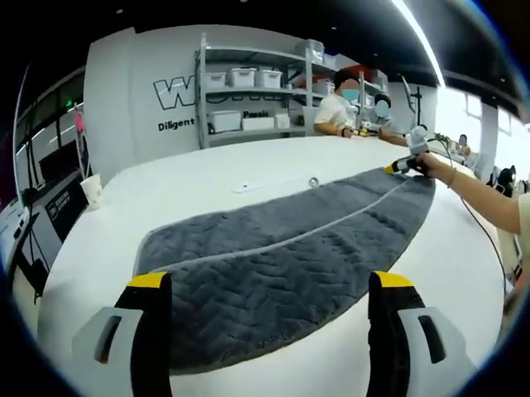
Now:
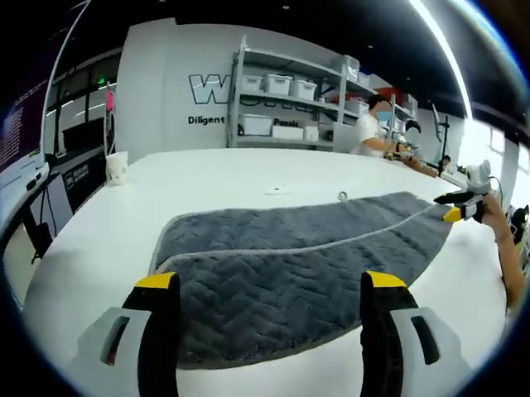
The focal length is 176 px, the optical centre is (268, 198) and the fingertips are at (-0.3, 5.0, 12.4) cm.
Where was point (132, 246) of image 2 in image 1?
[114, 268]
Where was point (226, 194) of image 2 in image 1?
[196, 200]
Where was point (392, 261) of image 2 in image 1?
[367, 245]
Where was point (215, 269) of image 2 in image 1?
[185, 280]
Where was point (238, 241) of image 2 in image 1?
[208, 247]
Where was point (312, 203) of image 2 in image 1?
[282, 194]
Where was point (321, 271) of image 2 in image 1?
[289, 267]
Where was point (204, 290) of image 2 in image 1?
[178, 302]
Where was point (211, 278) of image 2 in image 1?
[183, 289]
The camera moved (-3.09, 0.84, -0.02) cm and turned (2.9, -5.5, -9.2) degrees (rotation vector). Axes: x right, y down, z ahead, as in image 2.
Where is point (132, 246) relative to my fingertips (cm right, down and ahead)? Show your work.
Match in image 1: (114, 268)
Lens distortion: too large to triangulate
Estimated depth: about 17.5 cm
Right of the camera: about -18.1 cm
Down from the camera: about 6.4 cm
From the fingertips = (right, down, depth) - fingertips = (-18.1, 6.4, 17.5) - (-0.3, 5.0, 12.4) = (-17.8, 1.4, 5.1) cm
Would the fingertips close on that exact spot? no
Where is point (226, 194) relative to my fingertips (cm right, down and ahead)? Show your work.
Match in image 1: (196, 200)
Lens distortion: too large to triangulate
Estimated depth: about 34.7 cm
Right of the camera = (x - centre x) * depth / focal length = (226 - 268) * 34.7 / 176 = -8.3 cm
Down from the camera = (y - centre y) * depth / focal length = (194 - 198) * 34.7 / 176 = -0.8 cm
From the fingertips = (right, down, depth) - fingertips = (-8.3, -0.8, 34.7) - (-0.3, 5.0, 12.4) = (-8.0, -5.8, 22.3) cm
Would the fingertips close on that exact spot? no
